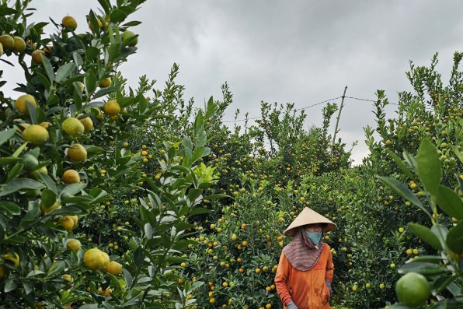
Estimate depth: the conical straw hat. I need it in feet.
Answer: 15.3 ft.
